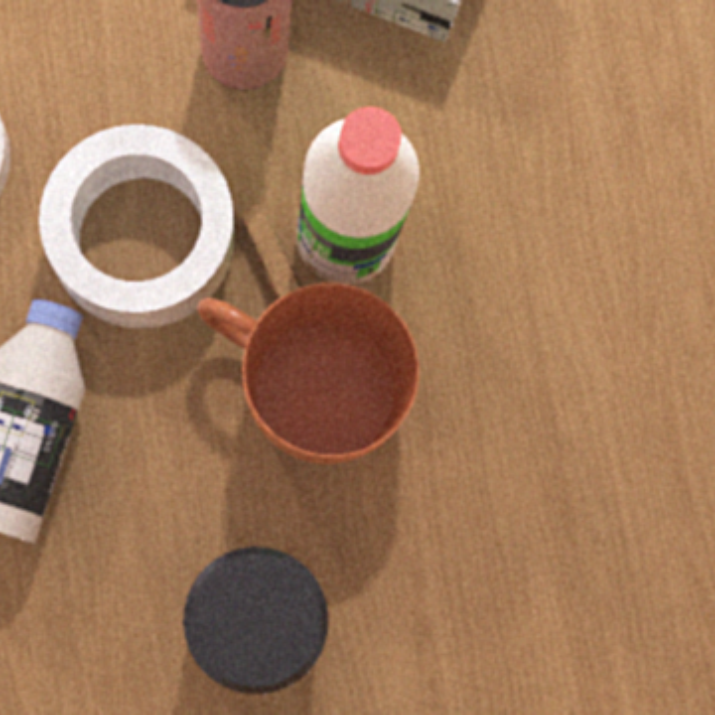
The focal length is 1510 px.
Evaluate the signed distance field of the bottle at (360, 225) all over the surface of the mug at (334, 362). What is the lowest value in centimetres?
1.8 cm

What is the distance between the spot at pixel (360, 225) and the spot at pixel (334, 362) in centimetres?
14.0 cm

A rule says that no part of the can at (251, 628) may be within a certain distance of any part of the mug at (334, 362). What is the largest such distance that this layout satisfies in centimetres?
5.5 cm

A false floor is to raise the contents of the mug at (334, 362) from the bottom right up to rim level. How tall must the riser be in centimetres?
7.8 cm

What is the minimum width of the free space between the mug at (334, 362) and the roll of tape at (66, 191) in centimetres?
0.7 cm

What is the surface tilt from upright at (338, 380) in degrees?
90 deg

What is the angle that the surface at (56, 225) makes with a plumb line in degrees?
90 deg

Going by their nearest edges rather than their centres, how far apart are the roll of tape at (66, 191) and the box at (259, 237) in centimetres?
0.5 cm

